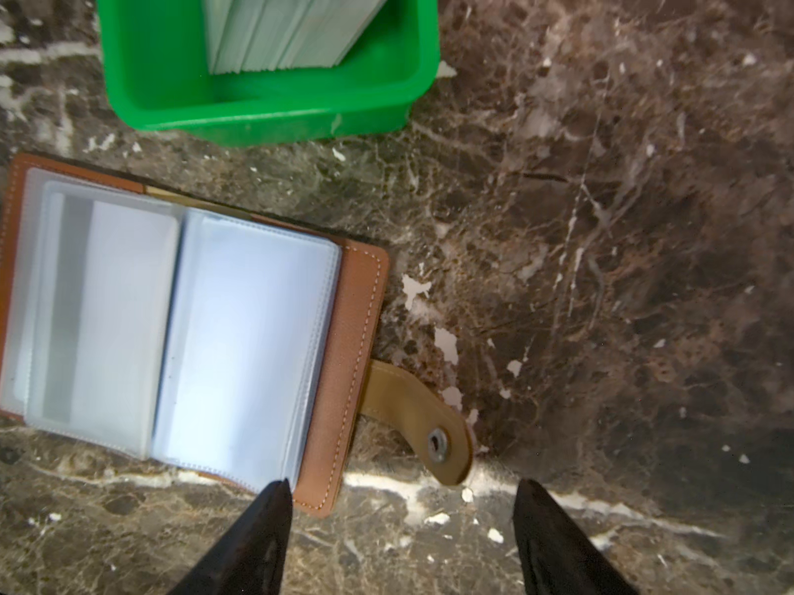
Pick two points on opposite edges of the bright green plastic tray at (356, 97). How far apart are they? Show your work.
Actual span ≈ 9.3 cm
Edge pixels: (105, 72), (435, 72)
Span in the image = 435 − 105 = 330 px
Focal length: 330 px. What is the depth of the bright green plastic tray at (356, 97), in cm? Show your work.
Depth = focal length × actual span / span in the image = 330 × 9.3 / 330 = 9.3 cm
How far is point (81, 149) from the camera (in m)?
0.139
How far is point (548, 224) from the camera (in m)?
0.130
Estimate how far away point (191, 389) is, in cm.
13.3
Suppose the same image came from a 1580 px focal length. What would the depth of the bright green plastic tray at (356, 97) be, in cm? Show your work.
Depth = focal length × actual span / span in the image = 1580 × 9.3 / 330 = 44.5 cm
